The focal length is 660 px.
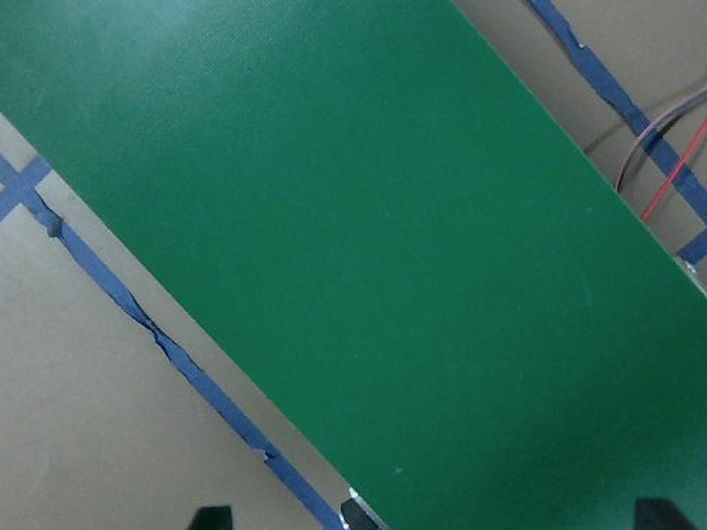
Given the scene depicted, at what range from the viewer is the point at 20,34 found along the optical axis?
0.25m

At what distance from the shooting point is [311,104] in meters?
0.24

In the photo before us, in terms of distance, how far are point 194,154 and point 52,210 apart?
122 mm

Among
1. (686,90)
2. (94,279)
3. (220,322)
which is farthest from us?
(94,279)

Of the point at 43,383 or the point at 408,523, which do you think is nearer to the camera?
the point at 408,523

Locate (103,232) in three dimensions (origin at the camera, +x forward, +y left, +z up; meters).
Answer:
(0.330, 0.122, 0.016)

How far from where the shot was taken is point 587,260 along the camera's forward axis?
239mm

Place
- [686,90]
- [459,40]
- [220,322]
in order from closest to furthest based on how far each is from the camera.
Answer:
[459,40], [220,322], [686,90]

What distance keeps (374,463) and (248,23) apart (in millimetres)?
171

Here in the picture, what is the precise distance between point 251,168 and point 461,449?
13.3cm

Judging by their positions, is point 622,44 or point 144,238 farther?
point 622,44

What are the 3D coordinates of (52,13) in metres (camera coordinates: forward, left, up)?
(0.248, 0.110, 0.092)

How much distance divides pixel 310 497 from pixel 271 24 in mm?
227

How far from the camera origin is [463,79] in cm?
23.6

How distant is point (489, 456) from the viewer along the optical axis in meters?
0.25

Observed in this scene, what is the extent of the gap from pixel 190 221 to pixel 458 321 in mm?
107

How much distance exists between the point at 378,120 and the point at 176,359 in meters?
0.17

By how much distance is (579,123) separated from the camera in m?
0.30

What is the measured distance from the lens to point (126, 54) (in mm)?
247

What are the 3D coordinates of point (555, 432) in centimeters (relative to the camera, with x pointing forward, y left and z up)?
(24.8, -7.7, -6.4)

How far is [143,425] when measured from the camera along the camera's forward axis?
34.2cm

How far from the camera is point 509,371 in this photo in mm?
247

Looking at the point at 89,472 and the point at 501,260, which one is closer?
the point at 501,260
